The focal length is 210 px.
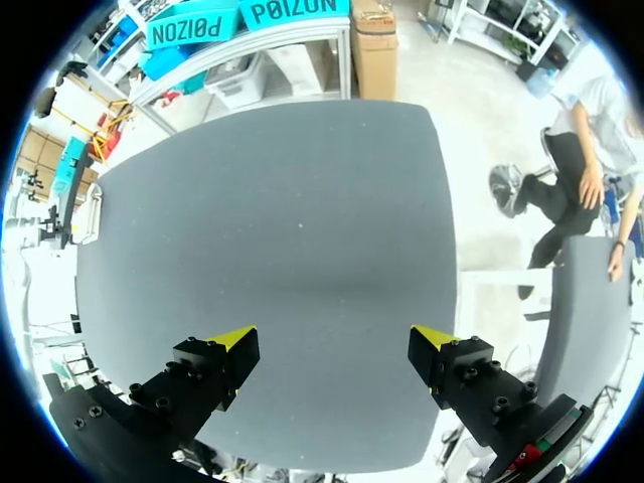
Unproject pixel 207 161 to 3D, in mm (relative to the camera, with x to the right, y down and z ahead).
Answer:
(-226, -159, 312)

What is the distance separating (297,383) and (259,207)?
0.859ft

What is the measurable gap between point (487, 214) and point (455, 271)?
101.1cm

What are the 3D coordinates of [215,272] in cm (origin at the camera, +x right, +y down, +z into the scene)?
(-17.8, 3.4, 28.7)

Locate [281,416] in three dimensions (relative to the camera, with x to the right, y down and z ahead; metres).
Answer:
(-0.082, 0.264, 0.254)

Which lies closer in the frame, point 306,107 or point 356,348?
point 356,348

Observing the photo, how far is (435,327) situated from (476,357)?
0.216 m

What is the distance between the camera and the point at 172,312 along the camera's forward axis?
28.7 cm

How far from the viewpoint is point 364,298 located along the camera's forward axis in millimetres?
267

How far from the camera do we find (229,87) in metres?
0.821

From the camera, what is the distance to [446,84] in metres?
1.062

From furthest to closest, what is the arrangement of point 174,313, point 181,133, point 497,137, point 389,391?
1. point 497,137
2. point 181,133
3. point 174,313
4. point 389,391

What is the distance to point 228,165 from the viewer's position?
306mm

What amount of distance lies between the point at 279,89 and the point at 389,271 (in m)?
1.352

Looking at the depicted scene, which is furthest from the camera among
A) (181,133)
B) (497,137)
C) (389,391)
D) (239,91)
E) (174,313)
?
(497,137)

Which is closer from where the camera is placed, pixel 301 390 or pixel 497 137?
pixel 301 390

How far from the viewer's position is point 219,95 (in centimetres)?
86.1

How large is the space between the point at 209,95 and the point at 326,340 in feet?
6.172

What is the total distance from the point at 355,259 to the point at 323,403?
0.218 metres

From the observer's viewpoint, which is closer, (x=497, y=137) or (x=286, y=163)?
(x=286, y=163)

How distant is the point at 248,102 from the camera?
1.002 m

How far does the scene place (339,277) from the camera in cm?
27.2

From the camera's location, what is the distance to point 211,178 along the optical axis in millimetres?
306
